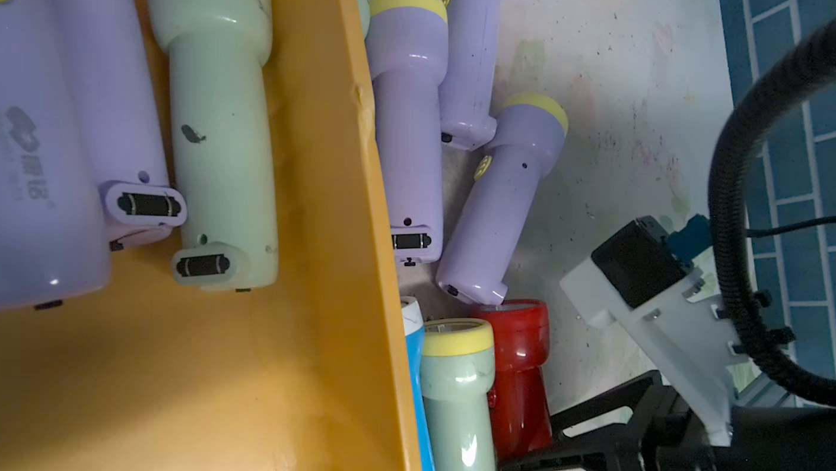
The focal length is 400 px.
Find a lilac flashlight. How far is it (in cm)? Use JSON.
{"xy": [525, 147], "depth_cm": 23.0}
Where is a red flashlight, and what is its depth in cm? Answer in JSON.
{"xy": [521, 325], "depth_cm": 21.9}
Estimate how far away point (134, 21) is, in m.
0.137
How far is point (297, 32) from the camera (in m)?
0.157
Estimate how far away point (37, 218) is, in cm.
9.9
